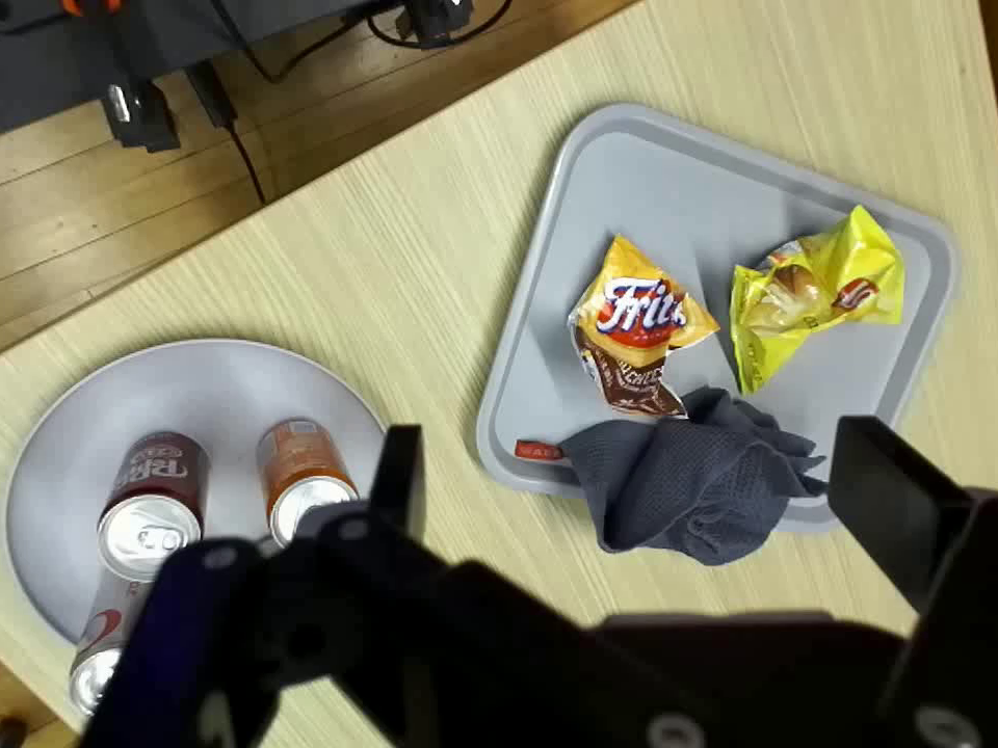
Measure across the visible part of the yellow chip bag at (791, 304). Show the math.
Physical size ≈ 14.5 cm
Endpoints: (731, 334), (898, 254)
Size in pixels = √((898 - 731)² + (334 - 254)²) = 185 px
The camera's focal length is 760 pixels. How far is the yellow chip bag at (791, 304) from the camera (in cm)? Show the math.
Depth = focal length · physical size / size in pixels = 760 · 14.5 / 185 = 59.6 cm
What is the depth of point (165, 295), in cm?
50.2
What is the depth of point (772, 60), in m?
0.587
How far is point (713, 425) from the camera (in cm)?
64.1
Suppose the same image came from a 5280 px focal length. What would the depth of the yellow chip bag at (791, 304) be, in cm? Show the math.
Depth = focal length · physical size / size in pixels = 5280 · 14.5 / 185 = 413.8 cm
